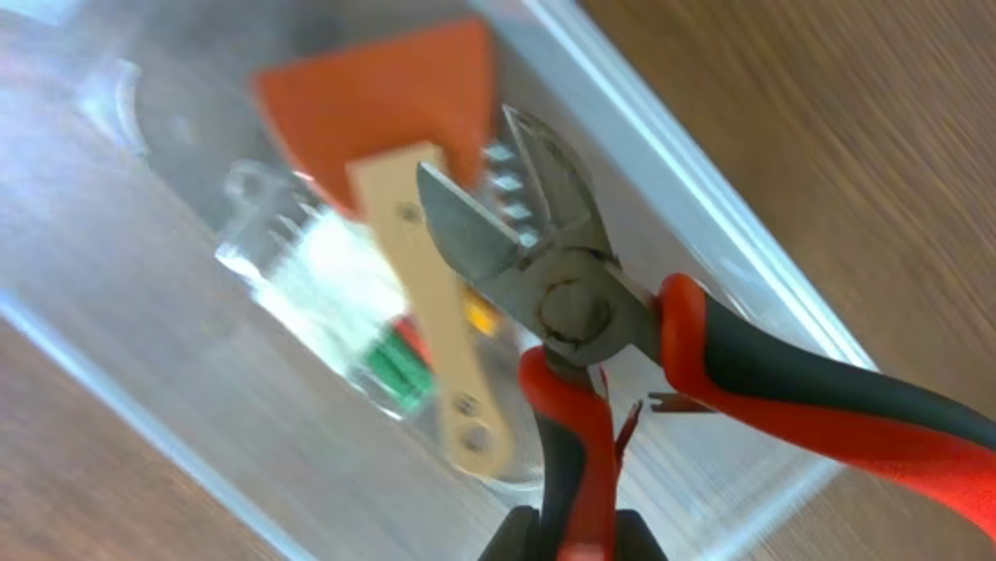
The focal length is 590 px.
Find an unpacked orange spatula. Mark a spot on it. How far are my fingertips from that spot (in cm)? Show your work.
Where the fingertips would meet: pixel (568, 535), depth ≈ 9.5 cm
Unpacked orange spatula: pixel (378, 108), depth ≈ 23.3 cm
Forward = object depth − fingertip depth = 23.3 − 9.5 = 13.8 cm
Right of the fingertips ≈ -7.7 cm
Down from the fingertips ≈ -12.0 cm
Distance = √(forward² + right² + down²) = √(13.8² + (-7.7)² + (-12.0)²) = 19.8 cm
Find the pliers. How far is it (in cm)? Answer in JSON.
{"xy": [820, 407], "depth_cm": 7.9}
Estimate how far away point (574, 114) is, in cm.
25.8
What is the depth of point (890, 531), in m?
0.299
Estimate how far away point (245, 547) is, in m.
0.312
